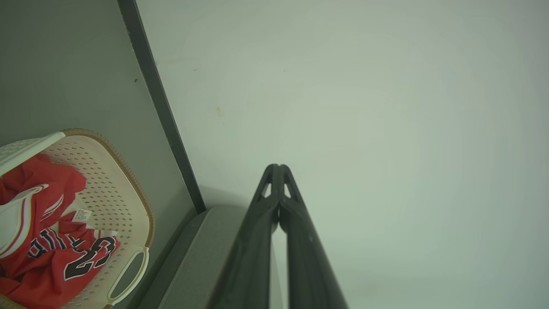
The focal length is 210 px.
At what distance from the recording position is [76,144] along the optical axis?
0.330m

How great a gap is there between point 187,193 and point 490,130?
1.016 metres

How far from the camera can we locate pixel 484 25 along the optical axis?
43.6 centimetres

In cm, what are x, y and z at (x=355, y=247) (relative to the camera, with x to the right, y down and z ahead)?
(32.8, 35.2, 87.5)

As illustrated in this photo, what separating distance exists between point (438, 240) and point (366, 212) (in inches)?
12.14

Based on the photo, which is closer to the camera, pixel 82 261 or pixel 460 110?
pixel 82 261

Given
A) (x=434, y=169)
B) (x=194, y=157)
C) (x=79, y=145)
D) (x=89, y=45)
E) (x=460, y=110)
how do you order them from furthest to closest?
(x=194, y=157) > (x=434, y=169) > (x=460, y=110) > (x=89, y=45) > (x=79, y=145)

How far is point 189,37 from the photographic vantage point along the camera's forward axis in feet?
1.762

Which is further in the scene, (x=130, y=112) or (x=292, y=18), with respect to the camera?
(x=130, y=112)

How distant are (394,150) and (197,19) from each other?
655mm

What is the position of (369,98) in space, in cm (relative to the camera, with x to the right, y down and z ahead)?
(25.1, -18.2, 56.6)

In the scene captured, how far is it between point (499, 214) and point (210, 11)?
109.6cm

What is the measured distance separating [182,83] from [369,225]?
2.674ft

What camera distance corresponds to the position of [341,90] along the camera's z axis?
56.9cm

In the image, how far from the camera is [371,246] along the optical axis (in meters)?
0.857

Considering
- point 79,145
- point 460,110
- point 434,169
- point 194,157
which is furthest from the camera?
point 194,157

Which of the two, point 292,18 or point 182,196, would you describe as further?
point 182,196

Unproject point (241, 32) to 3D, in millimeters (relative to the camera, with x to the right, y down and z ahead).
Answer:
(-91, -335, 521)

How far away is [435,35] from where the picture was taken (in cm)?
46.7

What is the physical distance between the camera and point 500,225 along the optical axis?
703 millimetres

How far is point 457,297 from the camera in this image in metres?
0.960

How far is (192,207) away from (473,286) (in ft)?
4.274

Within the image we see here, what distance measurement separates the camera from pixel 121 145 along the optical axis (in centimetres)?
53.7
